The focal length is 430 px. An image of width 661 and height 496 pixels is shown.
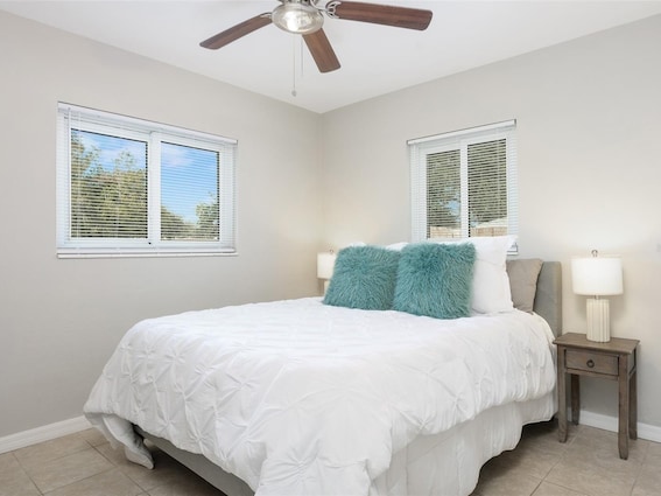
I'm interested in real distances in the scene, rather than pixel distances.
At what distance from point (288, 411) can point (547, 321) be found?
6.83 ft

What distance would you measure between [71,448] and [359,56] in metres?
3.15

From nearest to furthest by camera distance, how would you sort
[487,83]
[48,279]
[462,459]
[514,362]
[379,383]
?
[379,383]
[462,459]
[514,362]
[48,279]
[487,83]

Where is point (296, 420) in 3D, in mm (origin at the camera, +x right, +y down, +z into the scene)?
(-106, 539, 1332)

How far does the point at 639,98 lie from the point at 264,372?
275 cm

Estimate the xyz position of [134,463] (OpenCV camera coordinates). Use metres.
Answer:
(-1.04, 1.14, 2.24)

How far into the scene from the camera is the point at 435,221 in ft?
11.9

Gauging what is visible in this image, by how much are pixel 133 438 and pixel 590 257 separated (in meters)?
2.85

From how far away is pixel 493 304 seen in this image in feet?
8.40

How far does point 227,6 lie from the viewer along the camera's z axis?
8.06 feet

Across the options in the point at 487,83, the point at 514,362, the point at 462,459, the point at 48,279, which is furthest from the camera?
the point at 487,83

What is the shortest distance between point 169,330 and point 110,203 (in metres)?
1.44

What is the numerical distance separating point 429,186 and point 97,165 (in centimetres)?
258

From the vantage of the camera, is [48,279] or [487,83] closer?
[48,279]

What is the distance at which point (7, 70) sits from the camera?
98.1 inches

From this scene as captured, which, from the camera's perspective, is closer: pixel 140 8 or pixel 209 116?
pixel 140 8

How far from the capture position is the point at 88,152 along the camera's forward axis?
2901 millimetres

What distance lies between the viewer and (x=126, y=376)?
6.99ft

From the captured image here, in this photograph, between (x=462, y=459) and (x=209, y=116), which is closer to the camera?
(x=462, y=459)

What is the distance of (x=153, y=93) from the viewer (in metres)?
3.15

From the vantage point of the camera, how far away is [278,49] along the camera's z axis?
9.86 ft

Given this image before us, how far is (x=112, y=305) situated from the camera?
292cm

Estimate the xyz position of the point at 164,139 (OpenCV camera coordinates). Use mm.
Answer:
(-1291, -845, 3310)
